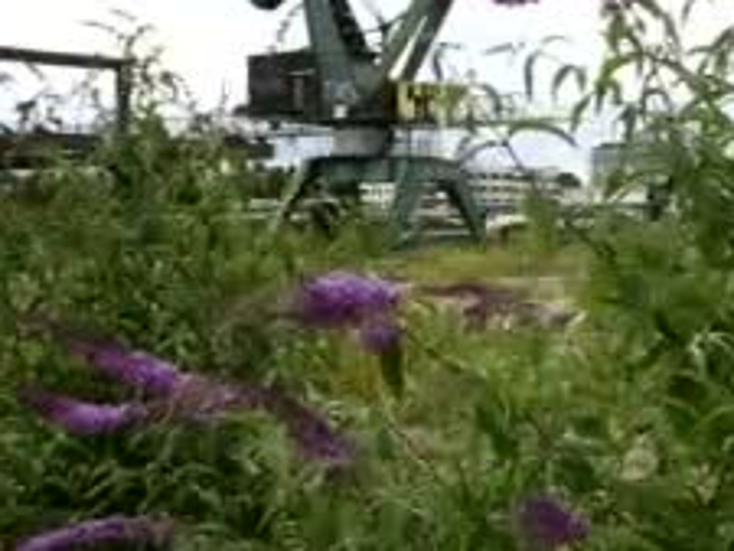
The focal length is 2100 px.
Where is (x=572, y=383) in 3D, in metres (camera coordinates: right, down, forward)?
(0.26, 0.13, 2.62)

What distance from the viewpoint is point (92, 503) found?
4.08 meters

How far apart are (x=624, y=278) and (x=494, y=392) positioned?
0.23 m

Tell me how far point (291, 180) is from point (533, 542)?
175 centimetres

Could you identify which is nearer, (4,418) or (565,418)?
(565,418)

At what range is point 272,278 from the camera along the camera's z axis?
153 inches

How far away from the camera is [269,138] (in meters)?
4.72

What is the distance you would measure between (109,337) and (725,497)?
169 centimetres

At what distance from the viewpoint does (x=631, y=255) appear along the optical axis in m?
2.52

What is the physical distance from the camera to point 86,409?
10.5 ft

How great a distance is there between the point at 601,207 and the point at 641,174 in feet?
0.24

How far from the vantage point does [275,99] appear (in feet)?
23.6

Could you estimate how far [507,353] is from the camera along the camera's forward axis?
2.71 metres

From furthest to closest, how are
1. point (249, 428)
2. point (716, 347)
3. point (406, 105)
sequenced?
point (406, 105) → point (249, 428) → point (716, 347)

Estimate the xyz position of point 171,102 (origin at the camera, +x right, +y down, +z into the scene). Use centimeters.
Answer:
(-41, -37, 451)

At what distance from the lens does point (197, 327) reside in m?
4.08

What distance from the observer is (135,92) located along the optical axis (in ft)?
15.0

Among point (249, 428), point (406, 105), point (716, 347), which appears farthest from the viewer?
point (406, 105)

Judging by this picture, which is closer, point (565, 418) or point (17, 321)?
point (565, 418)

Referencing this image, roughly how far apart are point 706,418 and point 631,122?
394mm

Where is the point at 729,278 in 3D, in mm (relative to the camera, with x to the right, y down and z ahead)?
(424, 4, 2438)

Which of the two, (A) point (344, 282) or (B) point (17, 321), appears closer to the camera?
(A) point (344, 282)

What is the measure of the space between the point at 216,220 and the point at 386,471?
5.48ft
